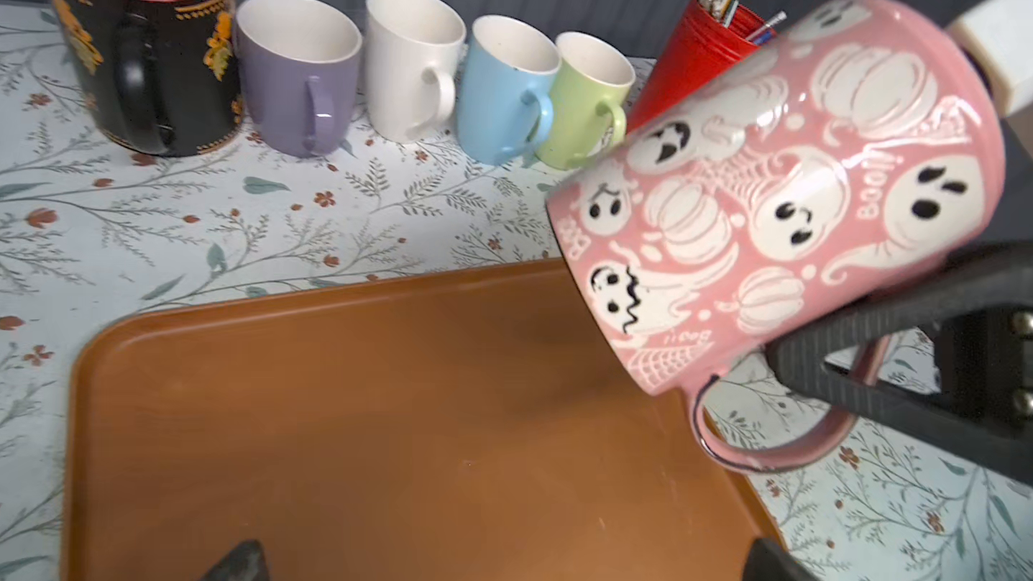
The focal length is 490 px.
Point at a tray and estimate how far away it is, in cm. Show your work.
Location: (492, 510)
Edge pixels: (66, 494), (751, 488)
Size in the image = √((751 − 66)² + (494 − 488)²) = 685 px
True size ≈ 40.0 cm
Depth = focal length × true size / size in the image = 490 × 40.0 / 685 = 28.6 cm
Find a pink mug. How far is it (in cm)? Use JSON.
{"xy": [817, 175], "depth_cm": 13.3}
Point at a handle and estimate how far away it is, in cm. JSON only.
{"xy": [137, 64], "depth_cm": 27.5}
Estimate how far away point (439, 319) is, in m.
0.353
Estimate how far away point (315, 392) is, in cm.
29.3
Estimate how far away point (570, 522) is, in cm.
29.6
